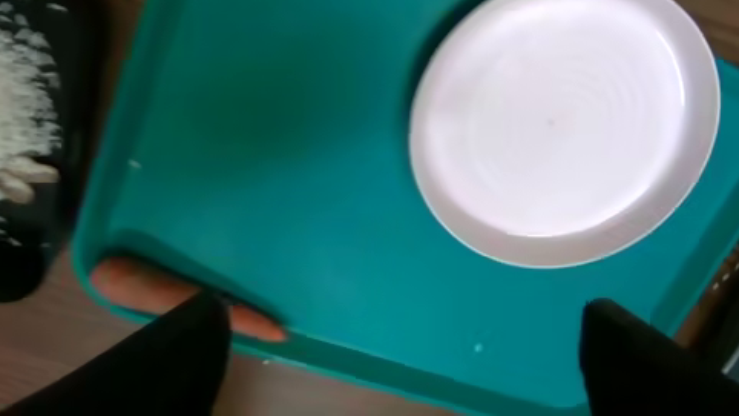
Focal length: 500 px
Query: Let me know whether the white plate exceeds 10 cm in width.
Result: yes
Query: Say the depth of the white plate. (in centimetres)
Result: 31.6 cm
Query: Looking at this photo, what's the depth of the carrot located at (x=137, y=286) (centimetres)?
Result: 30.0 cm
